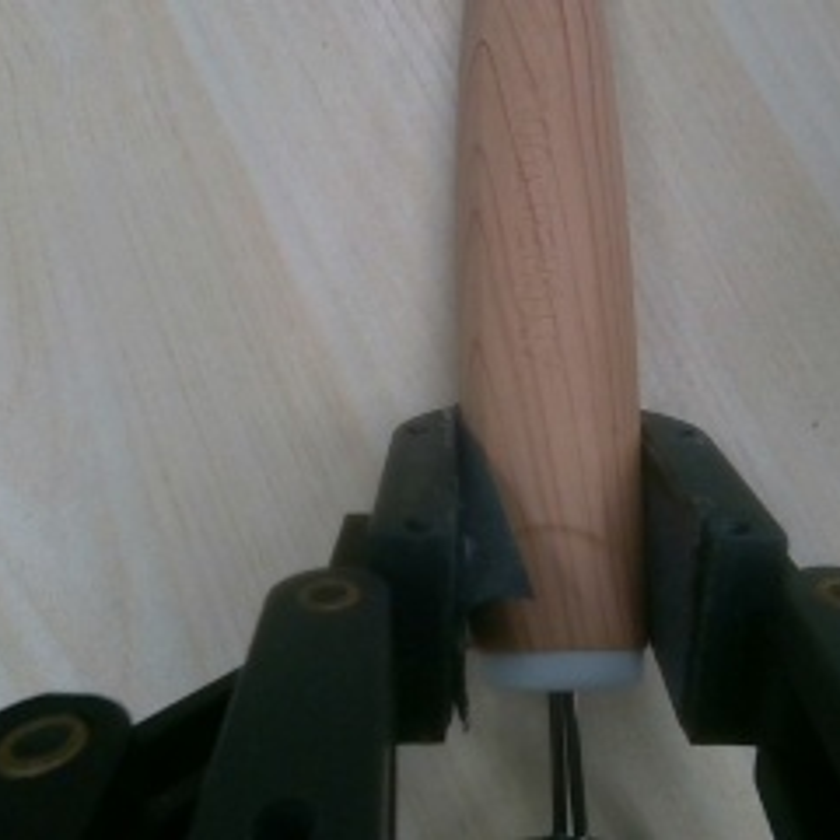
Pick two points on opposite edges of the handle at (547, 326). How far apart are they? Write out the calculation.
Physical size ~ 2.0 cm
Endpoints: (460, 330), (635, 323)
Size in the image = sqrt((635 - 460)**2 + (330 - 323)**2) = 175 px
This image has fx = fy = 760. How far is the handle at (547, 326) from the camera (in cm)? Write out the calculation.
Depth = focal length * physical size / size in the image = 760 * 2.0 / 175 = 8.7 cm
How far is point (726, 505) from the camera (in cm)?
7.2
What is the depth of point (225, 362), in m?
0.117
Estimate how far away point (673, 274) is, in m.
0.120
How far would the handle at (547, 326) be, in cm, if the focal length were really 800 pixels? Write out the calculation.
Depth = focal length * physical size / size in the image = 800 * 2.0 / 175 = 9.1 cm
